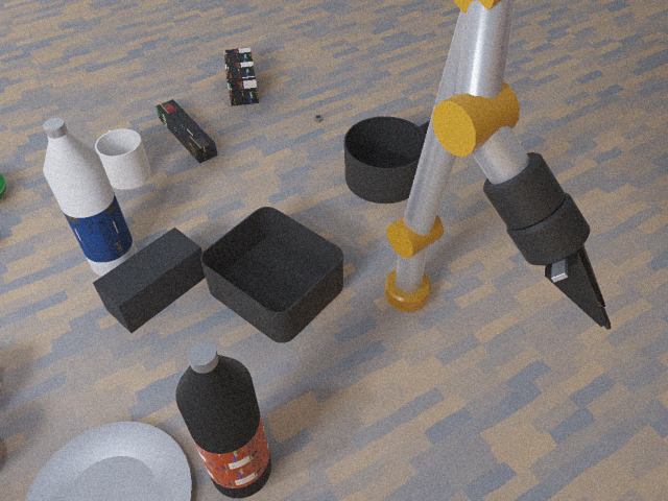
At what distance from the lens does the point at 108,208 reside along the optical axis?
0.989 m

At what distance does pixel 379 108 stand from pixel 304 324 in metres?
0.655

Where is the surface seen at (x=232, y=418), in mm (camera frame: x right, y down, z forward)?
(-112, 185, 650)

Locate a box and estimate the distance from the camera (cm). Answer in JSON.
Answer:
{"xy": [240, 76], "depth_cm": 138.9}

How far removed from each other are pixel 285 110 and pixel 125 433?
2.775 ft

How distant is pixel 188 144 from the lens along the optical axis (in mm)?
1300

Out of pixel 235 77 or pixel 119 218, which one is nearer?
pixel 119 218

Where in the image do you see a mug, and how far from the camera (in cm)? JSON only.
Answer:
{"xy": [126, 165], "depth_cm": 120.1}

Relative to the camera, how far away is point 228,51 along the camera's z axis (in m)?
1.464

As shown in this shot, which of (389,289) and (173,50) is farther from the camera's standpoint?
(173,50)

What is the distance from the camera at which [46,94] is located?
1.484 meters

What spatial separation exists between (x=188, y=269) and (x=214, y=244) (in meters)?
0.065

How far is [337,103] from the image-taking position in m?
1.438

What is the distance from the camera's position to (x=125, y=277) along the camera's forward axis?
0.985 metres

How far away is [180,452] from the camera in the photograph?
0.850m

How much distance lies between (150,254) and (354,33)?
3.170 ft

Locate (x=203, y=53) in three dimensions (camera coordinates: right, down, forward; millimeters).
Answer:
(-357, -536, 1602)

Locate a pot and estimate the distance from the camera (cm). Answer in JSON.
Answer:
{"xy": [383, 151], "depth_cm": 130.8}

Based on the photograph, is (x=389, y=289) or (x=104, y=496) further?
(x=389, y=289)

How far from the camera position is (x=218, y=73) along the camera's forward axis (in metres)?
1.535
